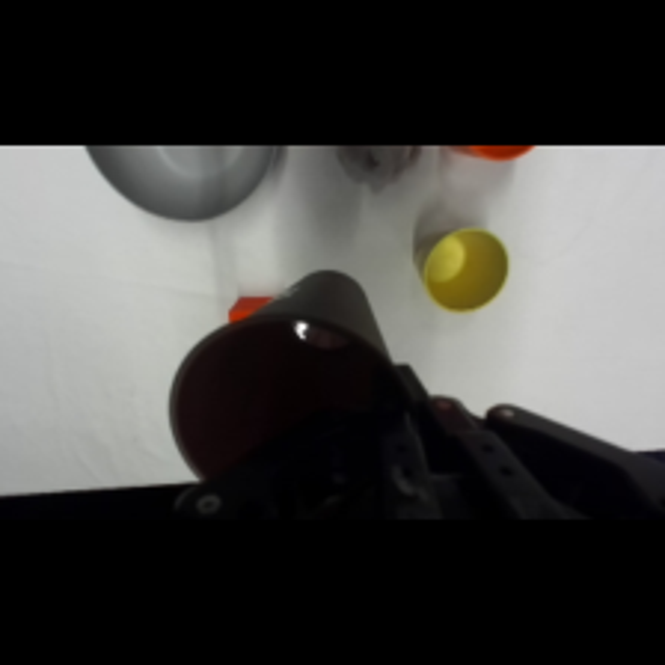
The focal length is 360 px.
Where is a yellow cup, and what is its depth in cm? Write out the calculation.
Pixel: (464, 271)
Edge pixels: (423, 270), (509, 270)
Apparent size = 509 − 423 = 86 px
Real size ≈ 9.6 cm
Distance from the camera = focal length × real size / apparent size = 360 × 9.6 / 86 = 40.2 cm
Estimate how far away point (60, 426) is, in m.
0.48
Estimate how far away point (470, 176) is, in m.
0.39
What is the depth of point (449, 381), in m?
0.47
